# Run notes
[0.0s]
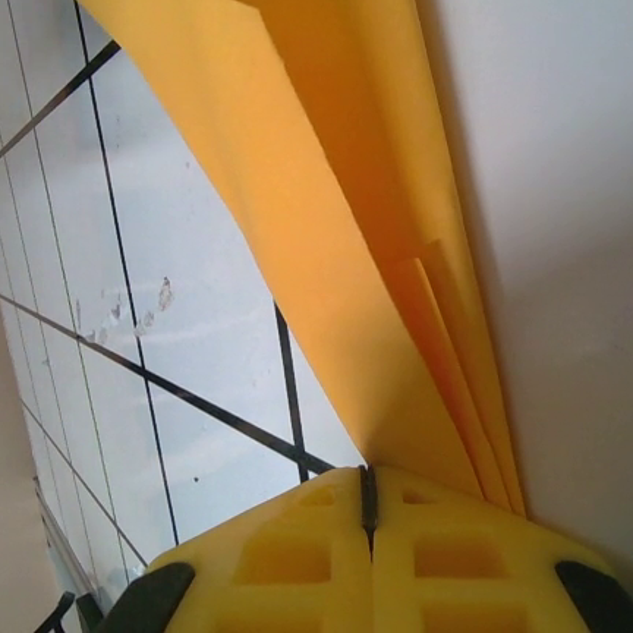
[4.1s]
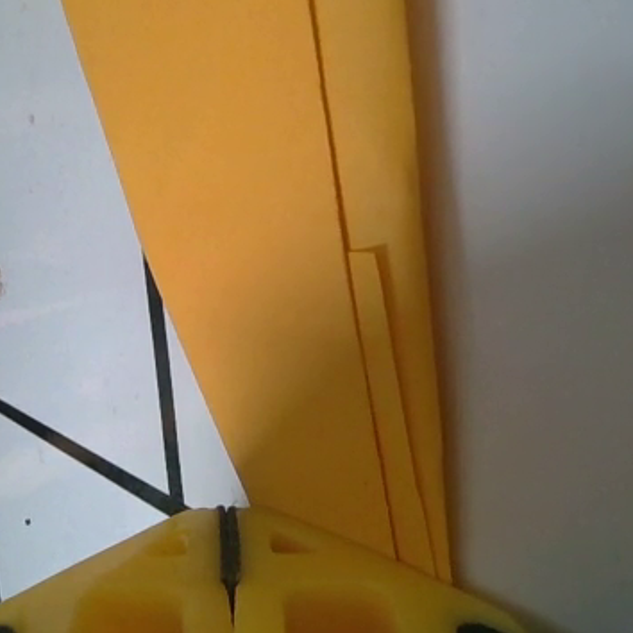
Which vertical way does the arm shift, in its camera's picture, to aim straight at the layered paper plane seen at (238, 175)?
up
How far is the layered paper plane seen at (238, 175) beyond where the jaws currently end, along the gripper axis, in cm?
0.6
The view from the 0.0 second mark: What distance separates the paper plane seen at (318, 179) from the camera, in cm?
7.9
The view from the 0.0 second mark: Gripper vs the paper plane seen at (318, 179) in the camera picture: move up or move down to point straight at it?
up
